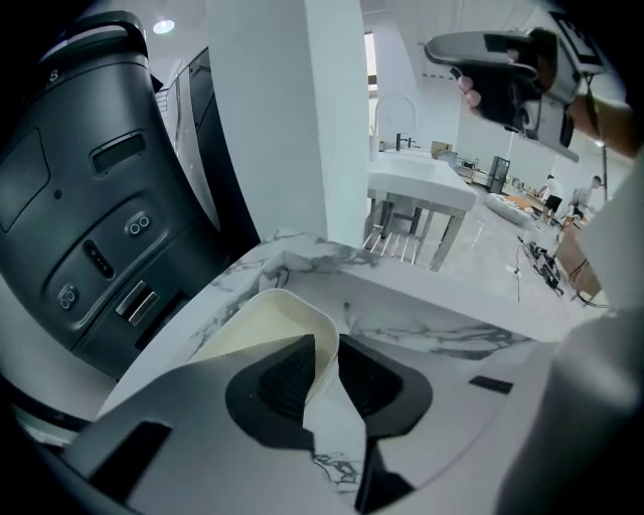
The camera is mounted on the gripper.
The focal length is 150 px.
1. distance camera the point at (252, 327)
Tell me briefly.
Roughly 0.119m from the viewpoint.
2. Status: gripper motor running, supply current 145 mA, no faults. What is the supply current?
145 mA
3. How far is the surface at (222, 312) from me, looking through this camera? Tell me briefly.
0.114m from the camera.
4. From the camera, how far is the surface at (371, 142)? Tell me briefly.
Depth: 0.622m.
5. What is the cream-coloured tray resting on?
A white marbled surface
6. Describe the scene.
A gripper with black-padded fingers is at a pale tray on a white surface with grey marbling. A large dark machine stands on the left, and a hand holds a grey and black device at the upper right. Behind them is a bright white room with a sink and people in the background.
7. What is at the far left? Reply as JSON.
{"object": "large dark grey machine"}
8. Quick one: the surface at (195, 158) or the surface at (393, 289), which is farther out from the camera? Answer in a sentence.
The surface at (195, 158) is further away.
